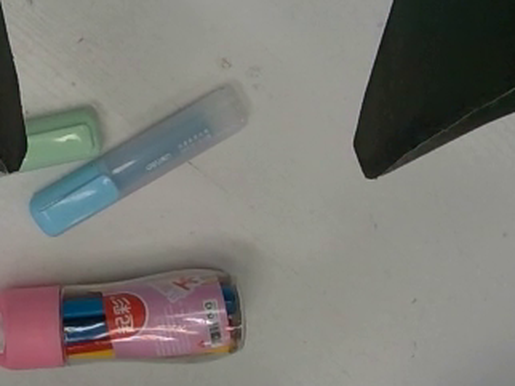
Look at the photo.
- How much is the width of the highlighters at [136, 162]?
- about 2.3 cm
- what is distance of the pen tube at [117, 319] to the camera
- about 31.5 cm
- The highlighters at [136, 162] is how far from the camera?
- about 31.2 cm
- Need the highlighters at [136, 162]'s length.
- about 12.0 cm
